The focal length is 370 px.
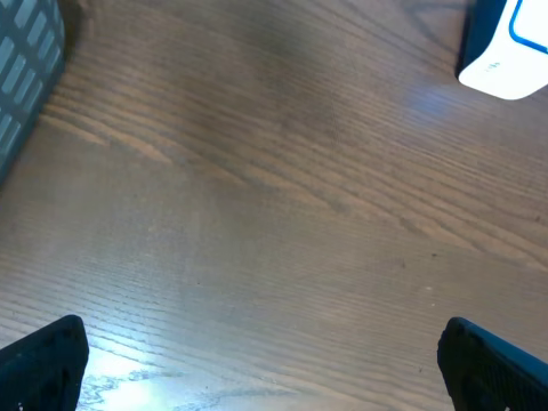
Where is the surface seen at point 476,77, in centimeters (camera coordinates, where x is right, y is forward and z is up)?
(22.8, 42.4, 14.5)

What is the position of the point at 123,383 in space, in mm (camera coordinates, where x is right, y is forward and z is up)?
(-133, 321, -157)

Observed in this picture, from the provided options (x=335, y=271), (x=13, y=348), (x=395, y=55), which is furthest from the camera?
(x=395, y=55)

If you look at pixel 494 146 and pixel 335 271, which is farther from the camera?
pixel 494 146

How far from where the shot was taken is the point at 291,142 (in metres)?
0.379

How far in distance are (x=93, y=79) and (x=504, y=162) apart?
18.07 inches

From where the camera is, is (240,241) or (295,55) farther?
(295,55)

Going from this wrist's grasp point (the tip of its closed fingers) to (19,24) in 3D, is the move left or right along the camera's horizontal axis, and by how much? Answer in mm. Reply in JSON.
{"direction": "left", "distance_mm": 146}

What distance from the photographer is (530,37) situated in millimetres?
375

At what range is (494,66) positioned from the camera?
1.313 ft

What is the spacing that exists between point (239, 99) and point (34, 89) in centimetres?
17.6

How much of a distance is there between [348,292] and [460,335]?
0.991 ft

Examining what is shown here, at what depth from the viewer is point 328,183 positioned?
1.268 feet

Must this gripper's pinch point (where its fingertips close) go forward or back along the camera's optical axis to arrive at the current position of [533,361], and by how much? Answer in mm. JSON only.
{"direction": "back", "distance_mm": 24}

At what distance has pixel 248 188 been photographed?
36.4 cm

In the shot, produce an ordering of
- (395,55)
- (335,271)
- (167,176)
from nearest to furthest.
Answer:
1. (167,176)
2. (335,271)
3. (395,55)

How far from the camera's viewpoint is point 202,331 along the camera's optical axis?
342 millimetres

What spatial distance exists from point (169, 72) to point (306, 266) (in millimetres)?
232

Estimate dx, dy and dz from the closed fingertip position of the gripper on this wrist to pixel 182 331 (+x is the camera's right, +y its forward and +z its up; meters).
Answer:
(-0.080, 0.242, -0.082)

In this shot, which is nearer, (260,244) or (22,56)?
(22,56)

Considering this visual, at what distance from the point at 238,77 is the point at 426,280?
11.54 inches

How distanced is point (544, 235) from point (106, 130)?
0.504m

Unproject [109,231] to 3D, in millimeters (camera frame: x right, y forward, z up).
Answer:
(-149, 328, -23)

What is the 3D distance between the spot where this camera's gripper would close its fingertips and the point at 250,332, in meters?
0.274

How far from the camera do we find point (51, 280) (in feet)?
1.027

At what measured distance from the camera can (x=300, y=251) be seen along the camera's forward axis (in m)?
0.373

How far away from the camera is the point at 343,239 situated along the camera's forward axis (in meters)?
0.386
